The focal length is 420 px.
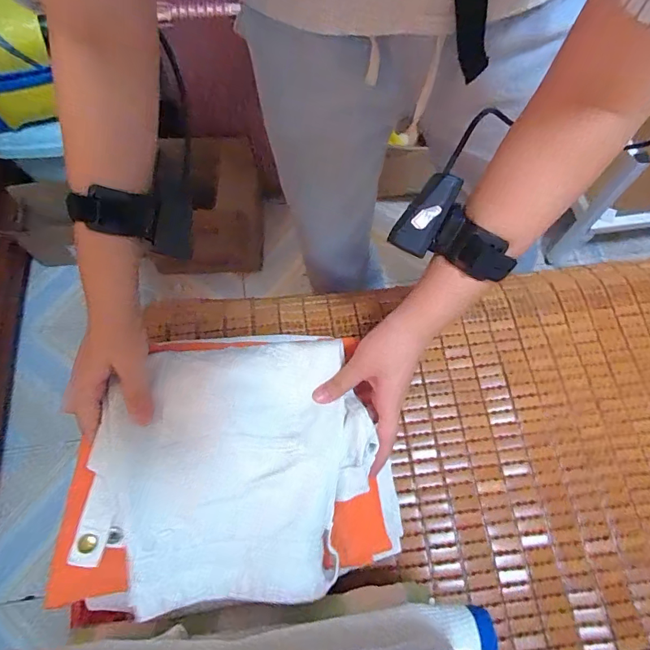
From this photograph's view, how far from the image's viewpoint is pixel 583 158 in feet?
0.94

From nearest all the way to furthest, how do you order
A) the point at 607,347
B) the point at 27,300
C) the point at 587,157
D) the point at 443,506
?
the point at 587,157 < the point at 443,506 < the point at 607,347 < the point at 27,300

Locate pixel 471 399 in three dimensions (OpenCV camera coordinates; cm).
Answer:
(17.0, 8.7, 48.7)

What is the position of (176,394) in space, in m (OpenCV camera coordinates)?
(-0.134, 0.063, 0.378)

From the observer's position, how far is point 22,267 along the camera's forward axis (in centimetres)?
105.4

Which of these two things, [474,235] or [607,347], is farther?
[607,347]

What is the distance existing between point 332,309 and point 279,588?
1.021 feet

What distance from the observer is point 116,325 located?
36.5 centimetres

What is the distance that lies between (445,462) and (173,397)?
0.30 metres

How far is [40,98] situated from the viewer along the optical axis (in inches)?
34.02

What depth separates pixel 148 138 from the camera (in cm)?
35.2

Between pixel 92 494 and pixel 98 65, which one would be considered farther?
pixel 92 494

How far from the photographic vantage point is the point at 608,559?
0.43 meters

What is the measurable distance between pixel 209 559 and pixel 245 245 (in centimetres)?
90.9

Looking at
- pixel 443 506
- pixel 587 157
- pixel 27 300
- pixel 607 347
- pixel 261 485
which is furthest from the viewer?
pixel 27 300

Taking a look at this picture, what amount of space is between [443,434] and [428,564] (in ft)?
0.43

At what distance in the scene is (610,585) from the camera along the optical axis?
1.372 feet

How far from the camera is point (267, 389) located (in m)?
0.39

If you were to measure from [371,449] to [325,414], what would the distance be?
5.1 centimetres

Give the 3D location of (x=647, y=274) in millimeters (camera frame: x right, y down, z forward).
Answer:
(425, -67, 552)

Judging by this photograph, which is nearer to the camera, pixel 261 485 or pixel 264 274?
pixel 261 485

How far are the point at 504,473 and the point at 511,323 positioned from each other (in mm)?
179

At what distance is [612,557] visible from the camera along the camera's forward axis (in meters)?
0.43
